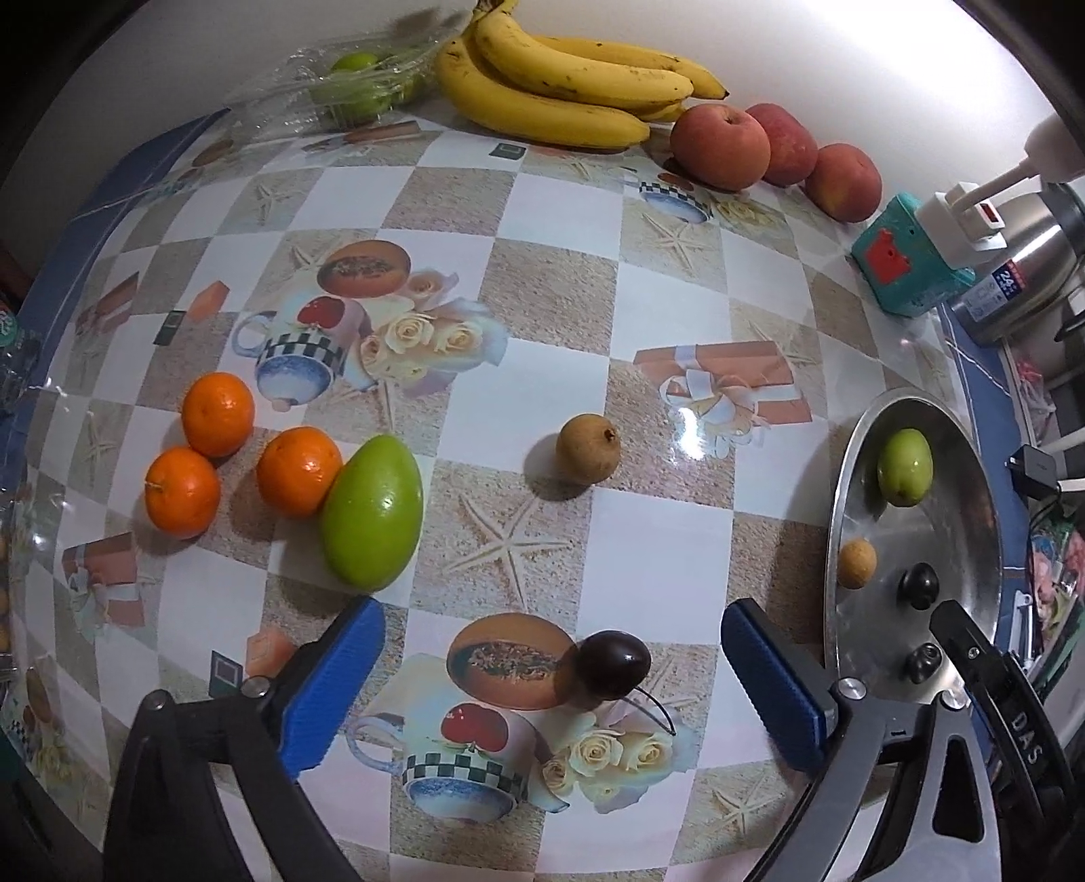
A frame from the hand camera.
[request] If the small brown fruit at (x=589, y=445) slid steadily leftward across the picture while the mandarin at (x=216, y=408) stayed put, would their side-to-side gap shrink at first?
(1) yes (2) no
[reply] (1)
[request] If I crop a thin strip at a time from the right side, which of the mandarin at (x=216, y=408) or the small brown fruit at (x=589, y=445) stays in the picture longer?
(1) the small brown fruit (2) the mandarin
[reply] (2)
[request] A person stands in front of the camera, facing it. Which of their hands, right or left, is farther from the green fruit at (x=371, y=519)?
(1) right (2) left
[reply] (2)
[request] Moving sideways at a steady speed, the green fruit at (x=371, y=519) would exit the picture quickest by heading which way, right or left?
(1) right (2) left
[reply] (2)
